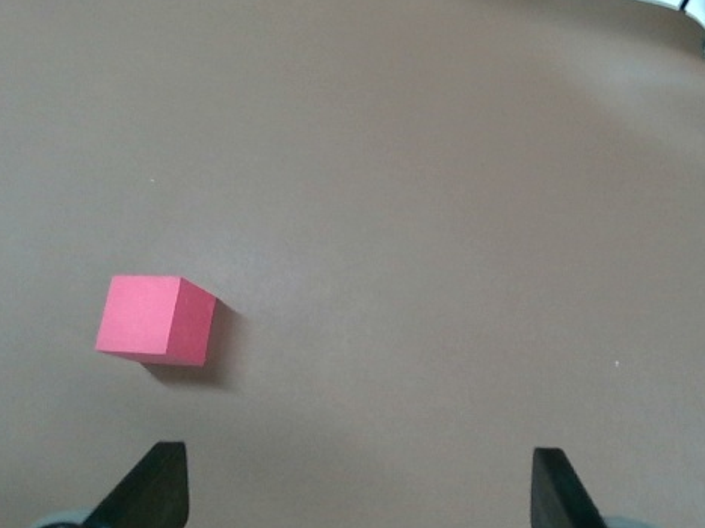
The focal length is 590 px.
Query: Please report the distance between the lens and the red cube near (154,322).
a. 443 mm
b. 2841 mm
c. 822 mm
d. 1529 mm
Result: a
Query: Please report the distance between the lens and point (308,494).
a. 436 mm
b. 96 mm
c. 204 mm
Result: a
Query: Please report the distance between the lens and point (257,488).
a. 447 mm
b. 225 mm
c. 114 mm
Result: a
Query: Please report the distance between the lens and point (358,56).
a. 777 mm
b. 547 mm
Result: b
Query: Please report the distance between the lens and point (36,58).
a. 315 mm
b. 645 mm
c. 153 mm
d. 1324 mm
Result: b
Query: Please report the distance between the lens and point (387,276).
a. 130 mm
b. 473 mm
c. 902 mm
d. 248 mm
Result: b
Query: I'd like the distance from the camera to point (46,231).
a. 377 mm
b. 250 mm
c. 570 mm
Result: c
